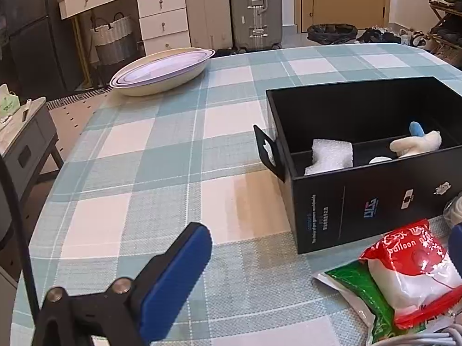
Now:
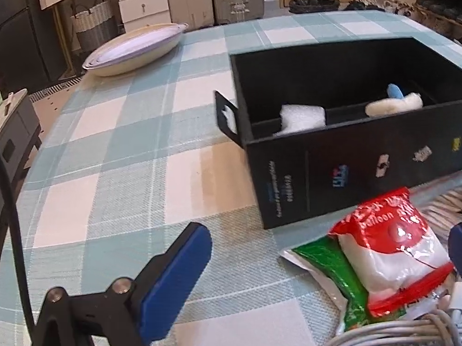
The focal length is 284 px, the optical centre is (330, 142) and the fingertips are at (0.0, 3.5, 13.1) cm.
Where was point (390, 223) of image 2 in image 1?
[413, 249]
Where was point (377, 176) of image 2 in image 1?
[402, 208]
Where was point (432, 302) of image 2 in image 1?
[449, 319]
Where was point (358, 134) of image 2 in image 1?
[387, 171]
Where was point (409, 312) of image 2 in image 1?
[429, 327]
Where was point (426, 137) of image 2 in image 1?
[446, 173]
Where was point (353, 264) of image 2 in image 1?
[380, 286]
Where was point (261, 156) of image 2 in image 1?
[303, 190]
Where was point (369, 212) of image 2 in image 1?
[395, 240]
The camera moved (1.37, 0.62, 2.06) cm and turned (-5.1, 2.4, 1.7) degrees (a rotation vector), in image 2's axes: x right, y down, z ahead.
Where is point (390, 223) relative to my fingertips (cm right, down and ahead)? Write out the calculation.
Same point in image 1: (413, 249)
Lens distortion: too large to triangulate
Estimated depth ~ 15.0 cm
Right of the camera ~ 3.3 cm
Down from the camera ~ 4.5 cm
From the fingertips = (right, down, depth) - fingertips = (3.3, 4.5, 15.0) - (0.0, 3.5, 13.1) = (3.3, 1.0, 1.9) cm
Between the fingers? no
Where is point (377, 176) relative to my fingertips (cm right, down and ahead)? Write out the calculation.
Same point in image 1: (402, 208)
Lens distortion: too large to triangulate
Estimated depth ~ 18.4 cm
Right of the camera = (x - centre x) * depth / focal length = (377 - 330) * 18.4 / 284 = 3.0 cm
Down from the camera = (y - centre y) * depth / focal length = (176 - 142) * 18.4 / 284 = 2.2 cm
From the fingertips = (right, down, depth) - fingertips = (3.0, 2.2, 18.4) - (0.0, 3.5, 13.1) = (3.0, -1.3, 5.3) cm
Between the fingers? no
